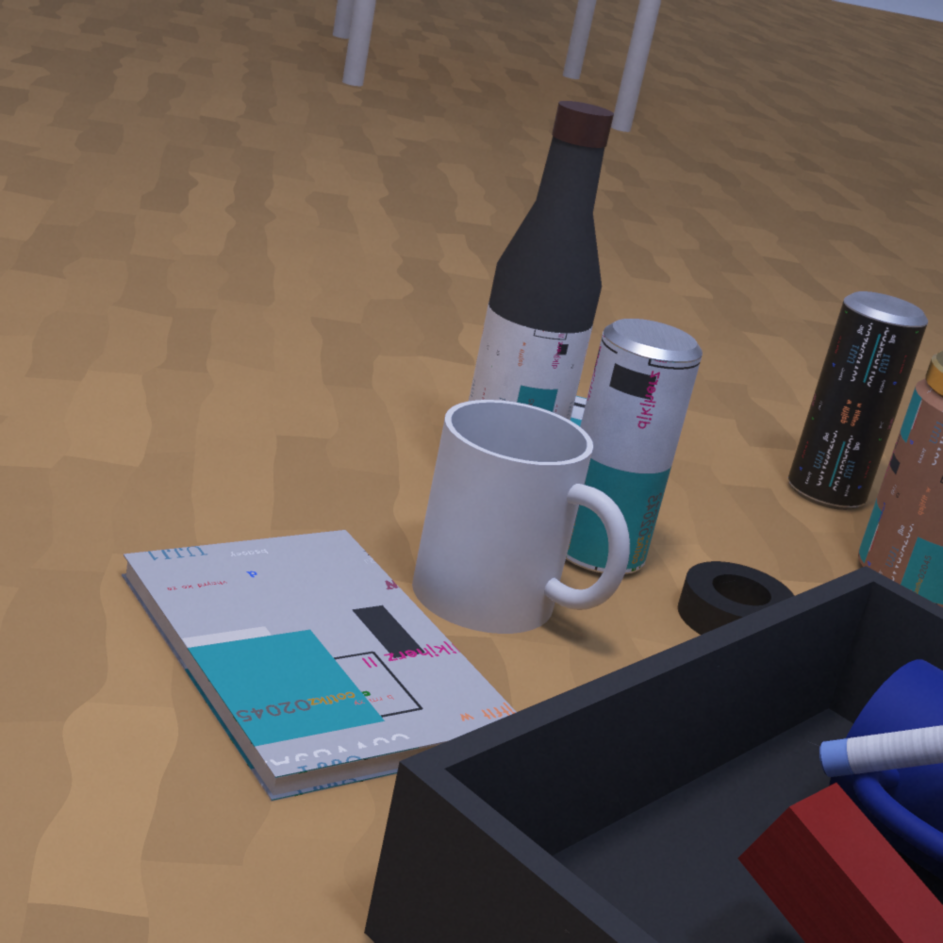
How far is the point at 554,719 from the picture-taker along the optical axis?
51.3 cm

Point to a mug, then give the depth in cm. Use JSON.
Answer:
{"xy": [510, 519], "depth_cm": 67.8}

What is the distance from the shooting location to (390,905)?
1.608 feet

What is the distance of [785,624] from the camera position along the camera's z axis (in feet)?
2.023

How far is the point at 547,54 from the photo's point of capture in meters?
2.527

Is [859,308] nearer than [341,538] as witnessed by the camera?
No

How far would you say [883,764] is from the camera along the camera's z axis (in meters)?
0.546

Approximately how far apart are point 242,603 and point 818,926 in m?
0.301

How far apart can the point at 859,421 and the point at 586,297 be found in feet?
0.743

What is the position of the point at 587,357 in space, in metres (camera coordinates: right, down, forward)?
(0.090, -0.088, 1.103)

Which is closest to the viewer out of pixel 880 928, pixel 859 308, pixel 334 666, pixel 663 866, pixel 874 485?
pixel 880 928

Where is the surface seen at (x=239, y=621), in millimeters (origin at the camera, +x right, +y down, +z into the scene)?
(-106, 68, 648)

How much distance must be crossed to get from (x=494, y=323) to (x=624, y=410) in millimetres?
98

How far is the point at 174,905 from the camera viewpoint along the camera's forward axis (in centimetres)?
49.8

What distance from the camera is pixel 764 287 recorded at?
4.556ft

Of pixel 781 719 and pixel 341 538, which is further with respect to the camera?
pixel 341 538

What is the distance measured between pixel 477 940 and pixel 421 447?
46.3 cm

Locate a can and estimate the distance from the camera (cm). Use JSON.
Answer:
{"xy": [633, 432], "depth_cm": 74.1}

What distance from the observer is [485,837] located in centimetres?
44.9
